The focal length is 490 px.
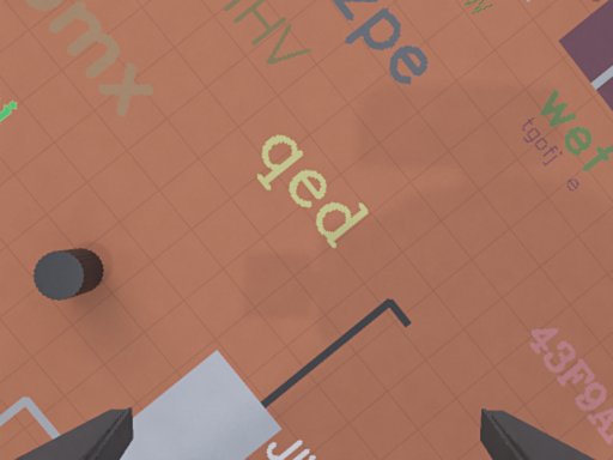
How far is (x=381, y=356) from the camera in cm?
22.1

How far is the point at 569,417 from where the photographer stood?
0.224 m

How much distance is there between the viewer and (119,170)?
216 mm

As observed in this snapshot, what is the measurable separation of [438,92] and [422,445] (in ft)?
0.517

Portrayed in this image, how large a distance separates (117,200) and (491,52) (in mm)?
178

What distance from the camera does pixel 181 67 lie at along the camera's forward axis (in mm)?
216

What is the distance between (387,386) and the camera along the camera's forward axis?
0.221m

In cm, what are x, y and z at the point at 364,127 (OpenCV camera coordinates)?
(2.6, -4.5, 21.9)

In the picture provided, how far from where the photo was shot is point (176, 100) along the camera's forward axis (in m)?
0.216

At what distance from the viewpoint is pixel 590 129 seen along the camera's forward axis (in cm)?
22.3

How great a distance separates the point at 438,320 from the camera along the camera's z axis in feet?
0.726

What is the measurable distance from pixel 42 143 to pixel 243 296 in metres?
0.110

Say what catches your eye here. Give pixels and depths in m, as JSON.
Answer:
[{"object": "cap", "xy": [67, 273], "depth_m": 0.195}]

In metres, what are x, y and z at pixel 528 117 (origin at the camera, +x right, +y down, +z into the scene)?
(0.100, -0.050, 0.222)

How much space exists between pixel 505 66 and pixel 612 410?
0.163 meters
